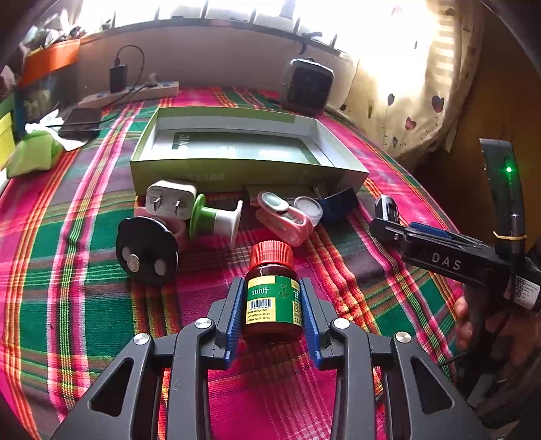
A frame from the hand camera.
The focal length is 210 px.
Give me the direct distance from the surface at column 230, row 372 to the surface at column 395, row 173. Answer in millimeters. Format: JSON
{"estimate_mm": 414}
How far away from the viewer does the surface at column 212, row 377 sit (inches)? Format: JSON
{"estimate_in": 3.4}
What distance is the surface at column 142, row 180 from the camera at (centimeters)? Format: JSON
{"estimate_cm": 14.4}
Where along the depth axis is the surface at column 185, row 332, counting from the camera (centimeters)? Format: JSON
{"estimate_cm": 7.0}
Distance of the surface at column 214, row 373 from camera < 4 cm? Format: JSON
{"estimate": false}
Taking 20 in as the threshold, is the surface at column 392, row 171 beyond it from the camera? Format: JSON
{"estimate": false}
